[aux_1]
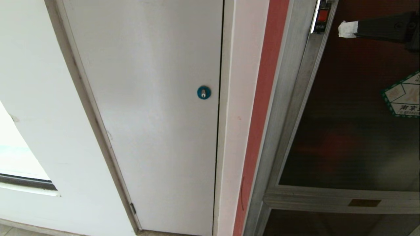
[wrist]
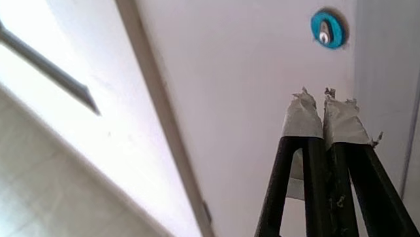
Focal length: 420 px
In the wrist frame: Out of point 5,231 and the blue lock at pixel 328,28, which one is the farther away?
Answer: point 5,231
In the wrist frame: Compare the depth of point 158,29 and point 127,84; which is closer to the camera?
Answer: point 158,29
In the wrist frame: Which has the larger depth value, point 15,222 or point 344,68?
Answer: point 15,222
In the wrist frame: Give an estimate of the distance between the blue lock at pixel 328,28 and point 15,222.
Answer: approximately 1921 mm
